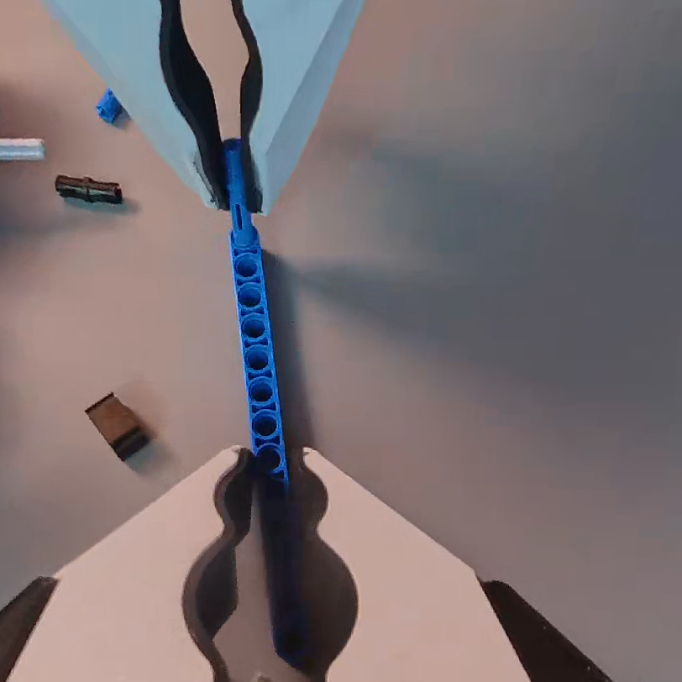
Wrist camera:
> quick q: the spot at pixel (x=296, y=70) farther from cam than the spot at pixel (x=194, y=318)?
no
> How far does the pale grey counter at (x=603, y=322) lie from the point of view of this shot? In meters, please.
0.175 m
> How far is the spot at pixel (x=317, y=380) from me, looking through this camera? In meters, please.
0.164 m
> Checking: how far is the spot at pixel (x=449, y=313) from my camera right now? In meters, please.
0.175 m
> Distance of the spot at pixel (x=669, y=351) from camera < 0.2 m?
yes
